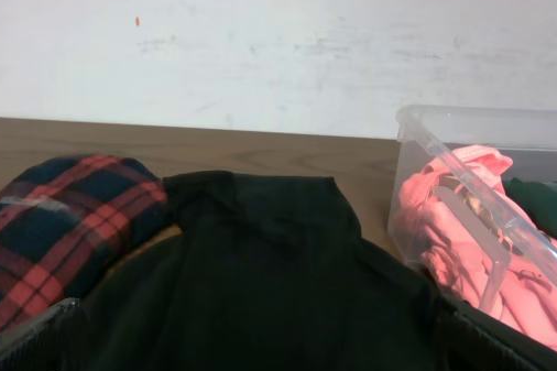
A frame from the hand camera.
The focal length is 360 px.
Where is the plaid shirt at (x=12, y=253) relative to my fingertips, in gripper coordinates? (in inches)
6.6 in to the left, 3.1 in down, 5.3 in forward.
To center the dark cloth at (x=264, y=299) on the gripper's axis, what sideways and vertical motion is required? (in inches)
0.4 in to the right, 4.4 in down.
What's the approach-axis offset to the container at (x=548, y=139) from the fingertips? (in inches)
Approx. 10.4 in.
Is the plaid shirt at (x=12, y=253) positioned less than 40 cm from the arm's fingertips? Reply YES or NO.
YES.
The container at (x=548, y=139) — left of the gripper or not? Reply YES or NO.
NO.
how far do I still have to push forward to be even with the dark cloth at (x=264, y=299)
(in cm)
Approx. 12.5 cm.
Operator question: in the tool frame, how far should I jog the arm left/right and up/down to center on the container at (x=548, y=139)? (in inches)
11.5 in to the right, 1.4 in down.
